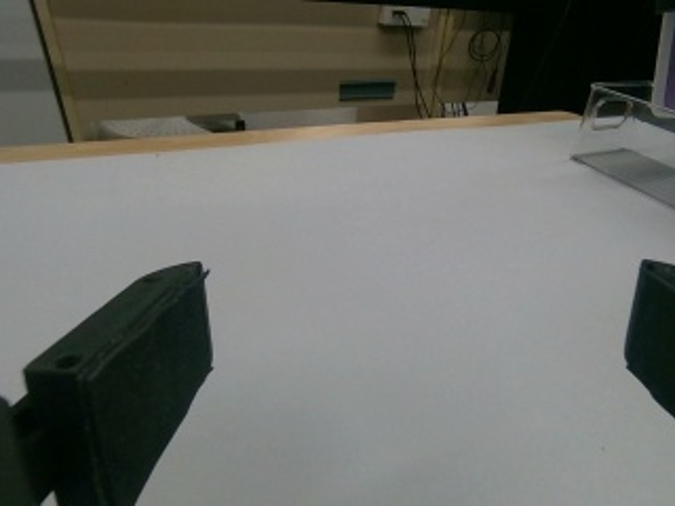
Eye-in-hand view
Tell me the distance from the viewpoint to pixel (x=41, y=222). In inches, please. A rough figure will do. Around 12 inches
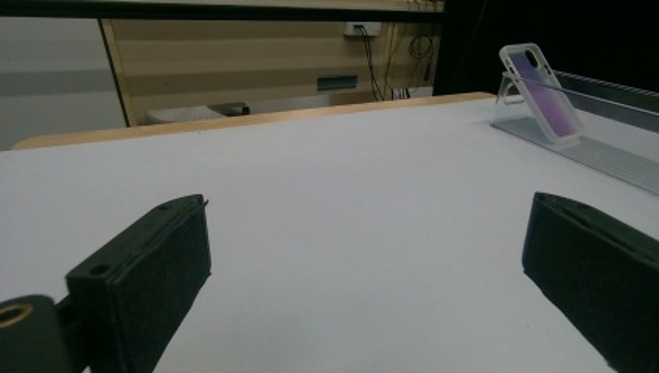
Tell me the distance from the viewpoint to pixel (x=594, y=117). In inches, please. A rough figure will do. Around 14 inches
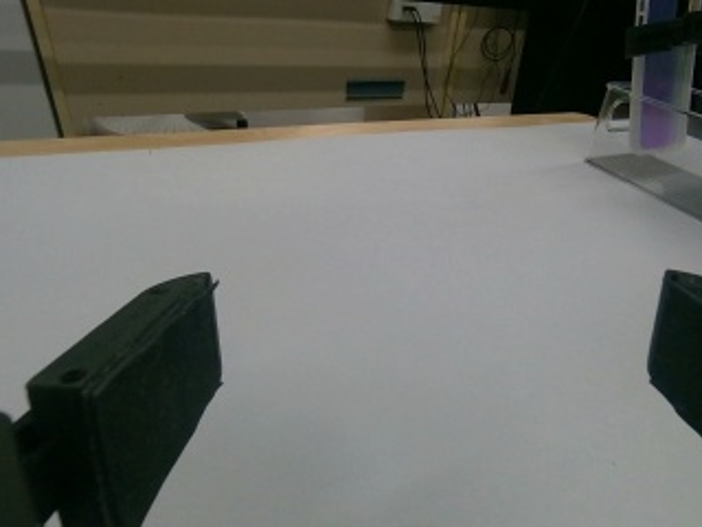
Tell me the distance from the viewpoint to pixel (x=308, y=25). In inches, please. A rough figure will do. Around 55 inches
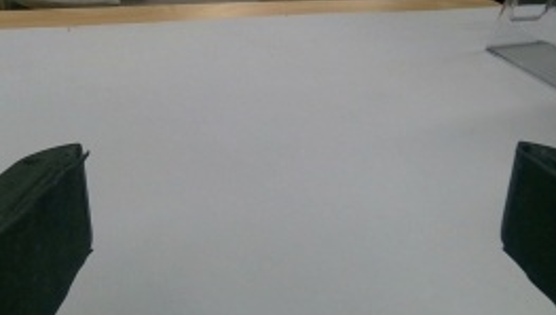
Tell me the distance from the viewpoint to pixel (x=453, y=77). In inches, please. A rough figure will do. Around 16 inches
